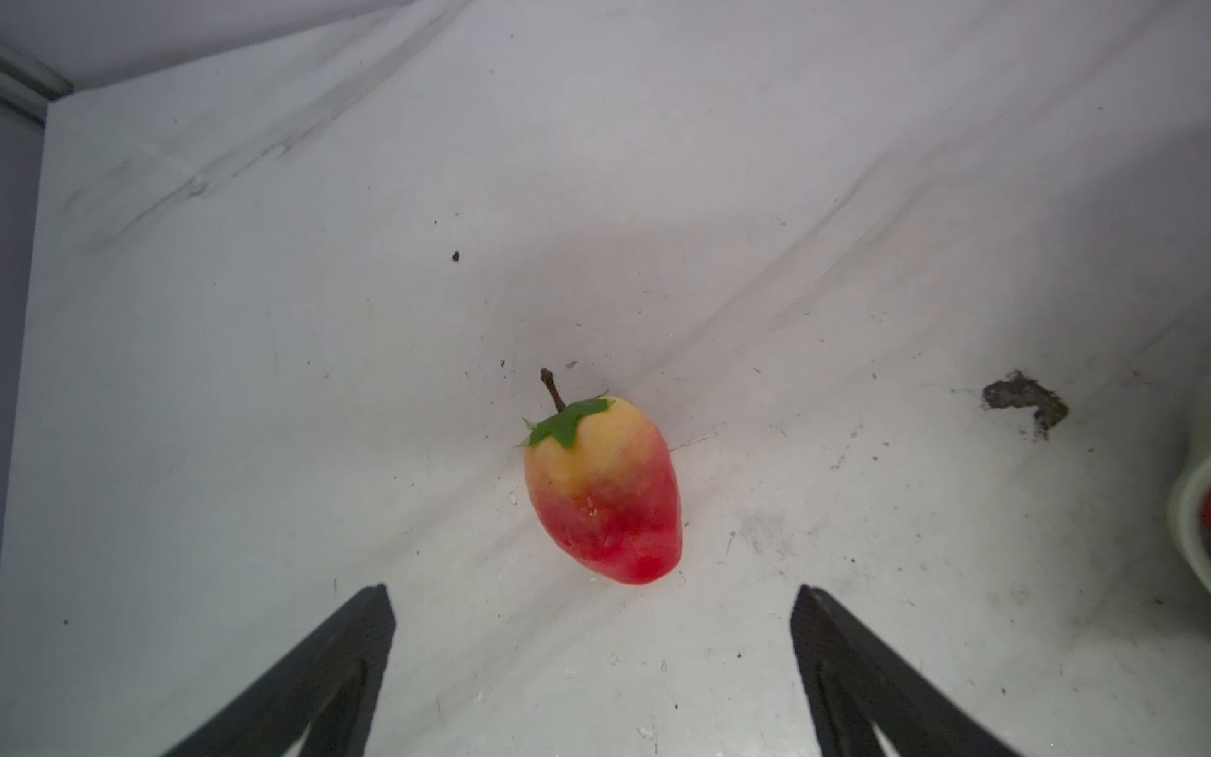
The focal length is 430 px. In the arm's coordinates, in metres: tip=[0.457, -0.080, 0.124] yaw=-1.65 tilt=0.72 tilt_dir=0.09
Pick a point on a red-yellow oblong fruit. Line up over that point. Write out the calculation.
Red-yellow oblong fruit: at (603, 487)
Where the gripper would land: (619, 565)
Gap right in the picture ≈ -0.004 m
Gap up in the picture ≈ 0.026 m
Picture right, in the arm's axes = (cos(yaw), sin(yaw)) = (cos(-1.65), sin(-1.65)) = (-0.079, -0.997)
Picture up, in the arm's axes = (-sin(yaw), cos(yaw)) = (0.997, -0.079)
Move = gap right · picture right + gap up · picture up = -0.004 · (-0.079, -0.997) + 0.026 · (0.997, -0.079) = (0.026, 0.002) m
Target = tip + move = (0.457, -0.080) + (0.026, 0.002) = (0.483, -0.078) m
Length of the move = √(0.026² + 0.002²) = 0.026 m
Lined up before moving (within 0.02 m)? 0.026 ≥ 0.02, so no
